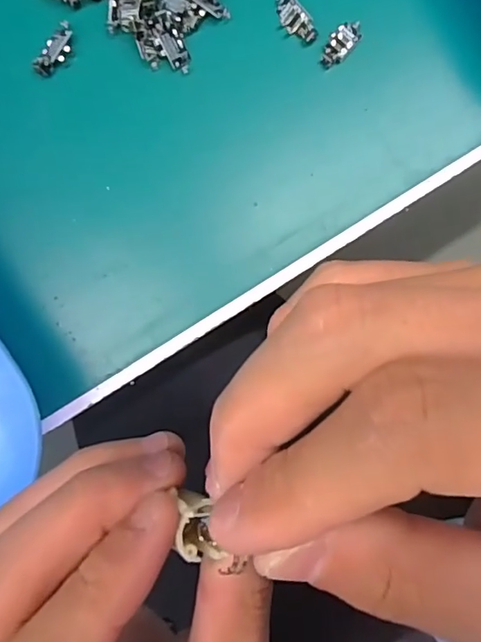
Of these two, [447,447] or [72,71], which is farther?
[72,71]

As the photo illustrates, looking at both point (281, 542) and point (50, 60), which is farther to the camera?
point (50, 60)

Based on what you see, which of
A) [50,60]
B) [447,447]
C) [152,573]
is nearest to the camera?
[447,447]

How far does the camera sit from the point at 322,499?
0.091 m

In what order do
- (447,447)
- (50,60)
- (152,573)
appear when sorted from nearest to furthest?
(447,447) → (152,573) → (50,60)

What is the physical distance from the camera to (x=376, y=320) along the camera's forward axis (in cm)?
8.9

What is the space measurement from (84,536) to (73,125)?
0.192 m

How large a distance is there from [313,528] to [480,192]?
1.091 meters

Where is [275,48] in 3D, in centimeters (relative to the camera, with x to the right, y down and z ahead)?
(1.8, -13.6, 24.3)

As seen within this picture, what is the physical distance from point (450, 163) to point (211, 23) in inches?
5.35

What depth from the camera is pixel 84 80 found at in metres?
0.241

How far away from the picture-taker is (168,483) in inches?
5.20

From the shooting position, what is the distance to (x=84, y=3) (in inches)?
9.33

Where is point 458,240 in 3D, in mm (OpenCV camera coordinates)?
(475, -176, 1059)

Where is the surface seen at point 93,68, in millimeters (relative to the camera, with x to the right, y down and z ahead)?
(-69, -120, 240)

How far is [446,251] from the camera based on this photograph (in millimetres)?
1066

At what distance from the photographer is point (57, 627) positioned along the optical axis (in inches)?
4.27

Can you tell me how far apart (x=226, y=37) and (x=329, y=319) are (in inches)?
8.12

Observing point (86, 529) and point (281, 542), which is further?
point (86, 529)

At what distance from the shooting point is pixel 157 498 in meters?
0.126

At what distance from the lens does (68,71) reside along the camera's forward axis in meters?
0.239

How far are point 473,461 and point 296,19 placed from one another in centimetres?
23.1
